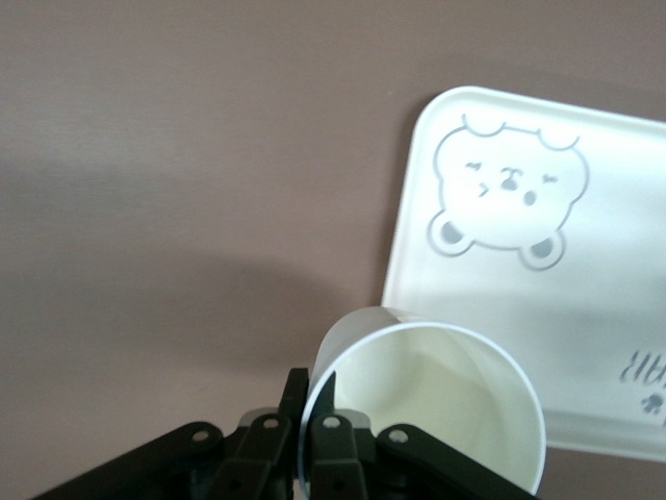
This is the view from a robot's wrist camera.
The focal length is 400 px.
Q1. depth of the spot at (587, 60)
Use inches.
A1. Its depth is about 10.0 inches.

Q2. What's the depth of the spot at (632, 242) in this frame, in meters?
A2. Roughly 0.267 meters from the viewpoint.

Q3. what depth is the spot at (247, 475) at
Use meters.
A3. 0.089 meters from the camera.

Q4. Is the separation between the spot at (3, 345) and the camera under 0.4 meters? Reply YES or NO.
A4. YES

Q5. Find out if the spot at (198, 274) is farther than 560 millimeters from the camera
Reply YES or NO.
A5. NO

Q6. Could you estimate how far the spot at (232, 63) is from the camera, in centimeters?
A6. Its depth is about 24.5 centimeters.

